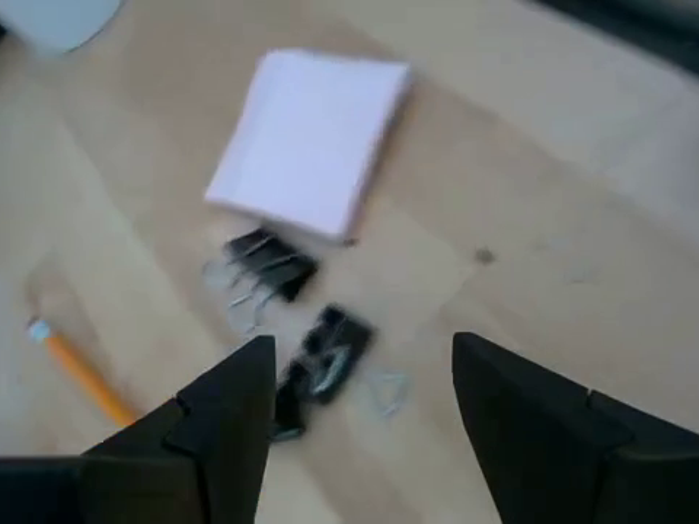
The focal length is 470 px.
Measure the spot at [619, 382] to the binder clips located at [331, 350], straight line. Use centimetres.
8.9cm
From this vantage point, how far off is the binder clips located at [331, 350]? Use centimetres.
16.8cm
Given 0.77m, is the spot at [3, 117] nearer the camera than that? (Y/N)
Y
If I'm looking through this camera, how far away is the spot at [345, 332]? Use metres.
0.168m
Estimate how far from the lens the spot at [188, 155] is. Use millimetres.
232mm
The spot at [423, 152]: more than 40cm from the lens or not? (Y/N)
N
